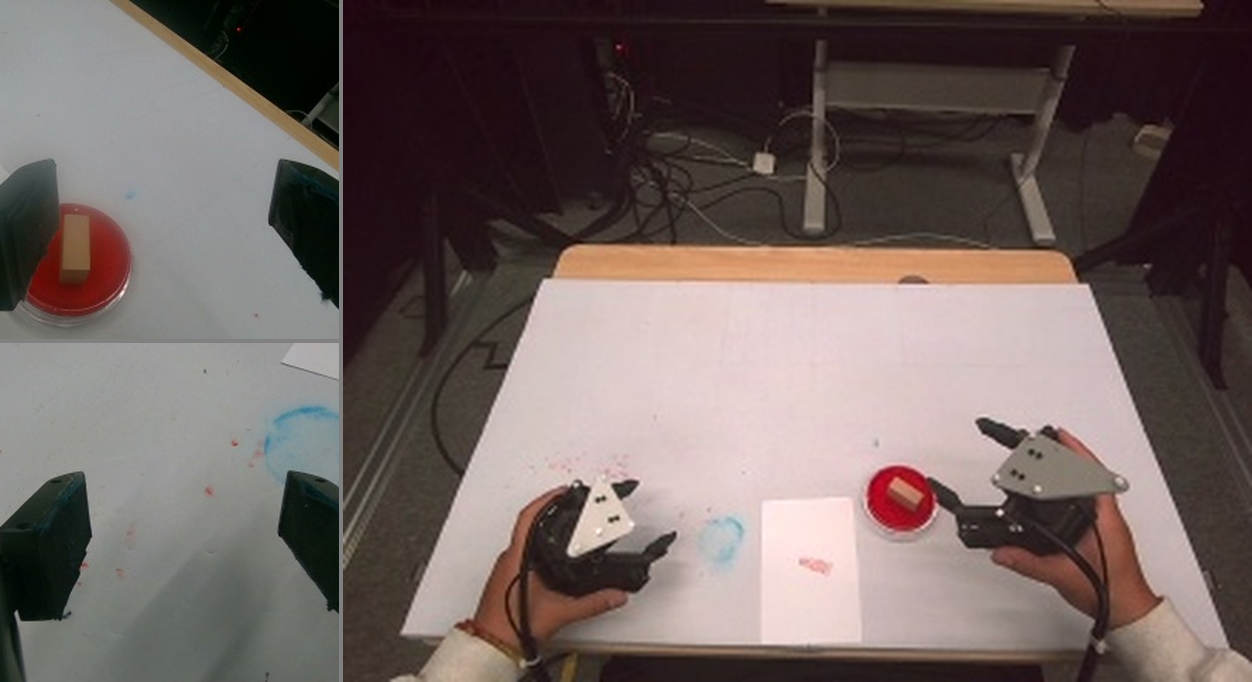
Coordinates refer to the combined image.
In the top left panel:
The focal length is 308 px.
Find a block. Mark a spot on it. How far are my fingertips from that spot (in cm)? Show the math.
Where the fingertips would meet: pixel (164, 187), depth ~ 11.2 cm
Block: pixel (74, 249), depth ~ 17.1 cm
Forward = object depth - fingertip depth = 17.1 - 11.2 = 5.9 cm
Right of the fingertips ~ -4.6 cm
Down from the fingertips ~ 3.8 cm
Total distance = sqrt(forward**2 + right**2 + down**2) = sqrt(5.9**2 + (-4.6)**2 + 3.8**2) = 8.4 cm
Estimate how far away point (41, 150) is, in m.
0.26
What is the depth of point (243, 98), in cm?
49.0
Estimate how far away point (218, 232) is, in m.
0.26
